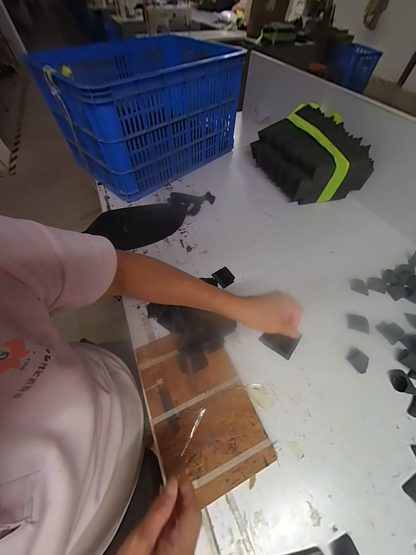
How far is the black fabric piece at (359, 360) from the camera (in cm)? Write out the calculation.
Opposite edges: (348, 352), (367, 368)
Real size ≈ 5.4 cm
Size in the image = √((367 − 348)² + (368 − 352)²) = 25 px
Focal length ≈ 200 px
Distance from the camera = focal length × real size / size in the image = 200 × 5.4 / 25 = 43.2 cm
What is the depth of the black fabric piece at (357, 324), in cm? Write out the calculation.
Opposite edges: (346, 319), (369, 326)
Real size ≈ 5.6 cm
Size in the image = √((369 − 346)² + (326 − 319)²) = 24 px
Distance from the camera = focal length × real size / size in the image = 200 × 5.6 / 24 = 46.7 cm
